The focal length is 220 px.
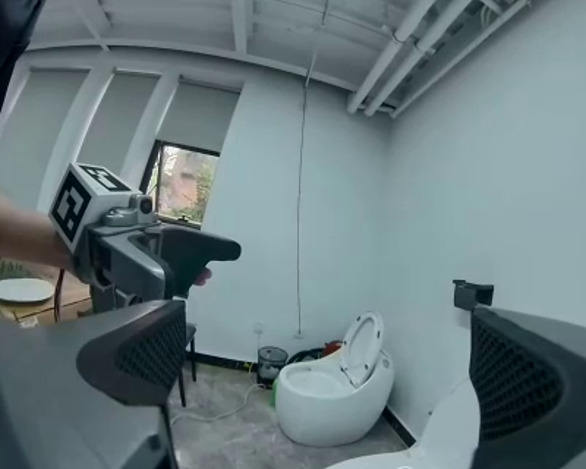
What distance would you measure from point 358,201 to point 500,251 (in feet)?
4.17

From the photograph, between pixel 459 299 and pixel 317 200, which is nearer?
pixel 459 299

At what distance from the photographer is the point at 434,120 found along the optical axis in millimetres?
1345

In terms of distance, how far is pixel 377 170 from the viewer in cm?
197.0

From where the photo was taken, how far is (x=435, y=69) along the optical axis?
1.31m

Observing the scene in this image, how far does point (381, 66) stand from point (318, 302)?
1.96 meters

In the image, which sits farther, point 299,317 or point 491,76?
point 299,317

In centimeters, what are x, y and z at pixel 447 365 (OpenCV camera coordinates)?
(79.1, 73.0, 95.4)

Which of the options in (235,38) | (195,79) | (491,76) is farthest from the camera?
(195,79)

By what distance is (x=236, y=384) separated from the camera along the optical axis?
5.145ft

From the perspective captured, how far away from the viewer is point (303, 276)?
1.86m

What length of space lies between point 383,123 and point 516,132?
1.49m

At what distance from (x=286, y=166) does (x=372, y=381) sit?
1675 mm

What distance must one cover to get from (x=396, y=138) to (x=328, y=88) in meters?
0.87

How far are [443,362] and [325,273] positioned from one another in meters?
1.10

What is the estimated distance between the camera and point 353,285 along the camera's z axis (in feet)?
6.24

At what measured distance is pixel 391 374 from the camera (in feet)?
3.67

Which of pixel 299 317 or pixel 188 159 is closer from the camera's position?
pixel 299 317

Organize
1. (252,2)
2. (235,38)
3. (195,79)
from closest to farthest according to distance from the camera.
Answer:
(252,2) < (235,38) < (195,79)

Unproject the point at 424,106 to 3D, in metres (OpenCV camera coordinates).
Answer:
(1.102, -1.067, 1.483)

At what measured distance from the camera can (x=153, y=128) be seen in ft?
6.00

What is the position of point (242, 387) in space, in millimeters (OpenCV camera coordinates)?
(-395, 1159, 1548)

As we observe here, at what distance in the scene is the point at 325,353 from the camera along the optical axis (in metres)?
1.65
